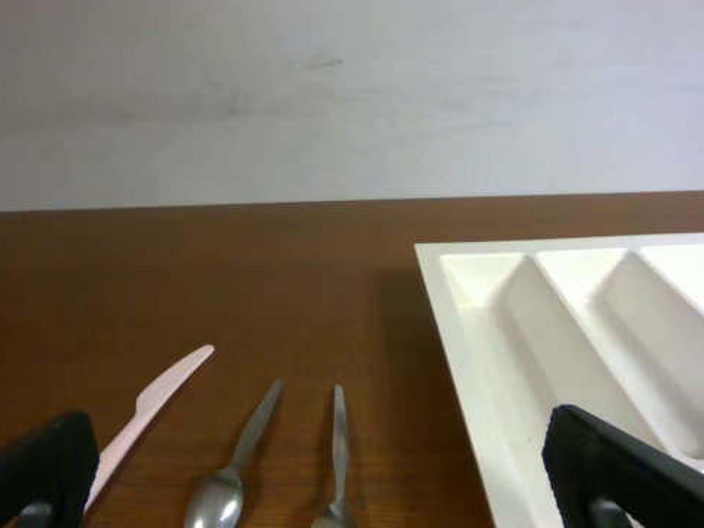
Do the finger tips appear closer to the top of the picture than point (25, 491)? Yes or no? Yes.
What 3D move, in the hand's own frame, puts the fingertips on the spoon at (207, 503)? 6.4 centimetres to the left, 15.8 centimetres down, 10.3 centimetres forward.
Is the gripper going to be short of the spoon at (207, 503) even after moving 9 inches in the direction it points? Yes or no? No.
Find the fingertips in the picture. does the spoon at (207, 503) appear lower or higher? Lower.
